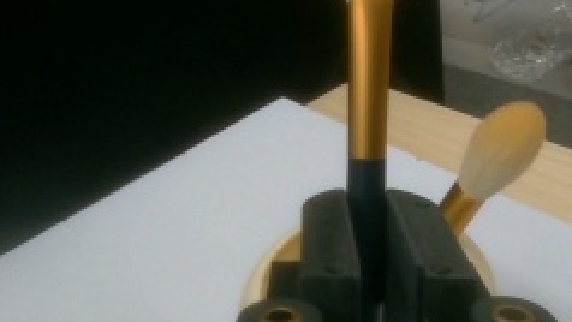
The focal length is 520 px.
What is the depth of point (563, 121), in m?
1.630
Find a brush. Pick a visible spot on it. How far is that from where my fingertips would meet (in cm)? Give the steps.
Where the fingertips would meet: at (357, 227), depth ≈ 11.2 cm
Brush: at (505, 140), depth ≈ 17.7 cm
Ahead = object depth - fingertip depth = 17.7 - 11.2 = 6.5 cm
Right of the fingertips ≈ 5.5 cm
Down from the fingertips ≈ -2.6 cm
Straight-line distance = √(ahead² + right² + down²) = √(6.5² + 5.5² + (-2.6)²) = 8.9 cm
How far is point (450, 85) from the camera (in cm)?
184.0
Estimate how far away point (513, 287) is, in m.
0.305
